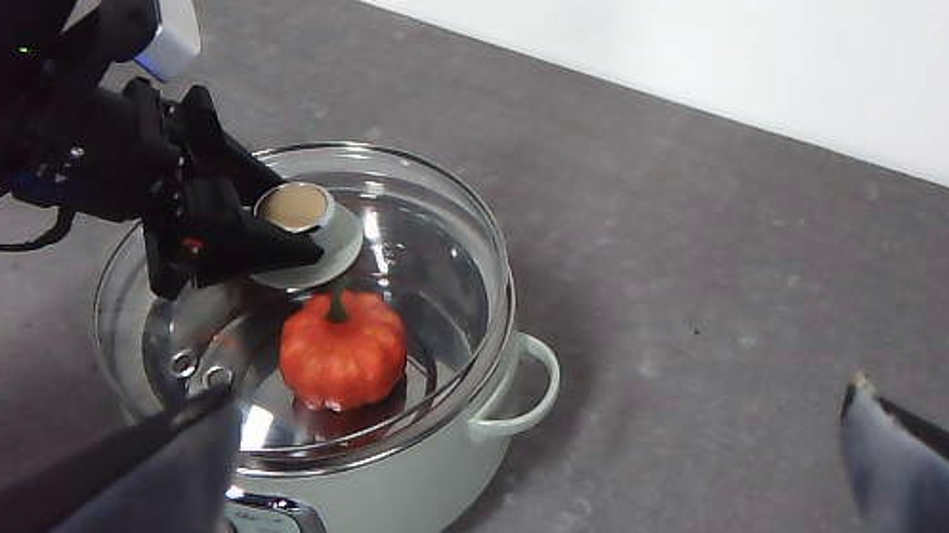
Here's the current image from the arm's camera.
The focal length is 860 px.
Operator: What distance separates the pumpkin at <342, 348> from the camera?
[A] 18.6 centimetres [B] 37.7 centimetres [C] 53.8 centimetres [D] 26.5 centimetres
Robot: C
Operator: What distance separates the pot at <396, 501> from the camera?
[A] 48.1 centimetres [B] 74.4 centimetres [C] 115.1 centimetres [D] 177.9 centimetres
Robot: A
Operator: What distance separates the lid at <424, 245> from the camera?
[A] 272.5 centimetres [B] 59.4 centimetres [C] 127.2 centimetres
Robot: B
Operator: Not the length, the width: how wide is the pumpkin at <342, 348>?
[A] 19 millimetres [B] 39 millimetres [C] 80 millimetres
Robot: C
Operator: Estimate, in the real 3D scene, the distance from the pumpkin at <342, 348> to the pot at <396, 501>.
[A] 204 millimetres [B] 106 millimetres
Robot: B
